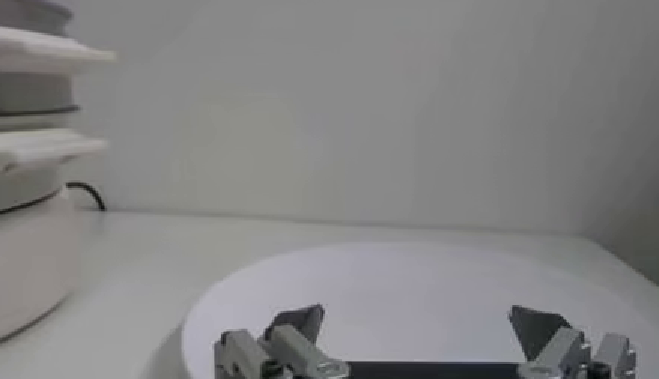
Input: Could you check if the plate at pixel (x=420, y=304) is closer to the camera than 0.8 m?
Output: yes
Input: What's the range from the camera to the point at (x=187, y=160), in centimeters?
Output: 67 cm
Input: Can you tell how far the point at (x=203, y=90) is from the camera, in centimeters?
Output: 65 cm
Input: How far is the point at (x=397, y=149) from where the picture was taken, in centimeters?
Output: 63 cm
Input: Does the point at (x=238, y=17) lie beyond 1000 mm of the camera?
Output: no
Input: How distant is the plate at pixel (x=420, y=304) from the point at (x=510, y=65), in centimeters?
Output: 35 cm
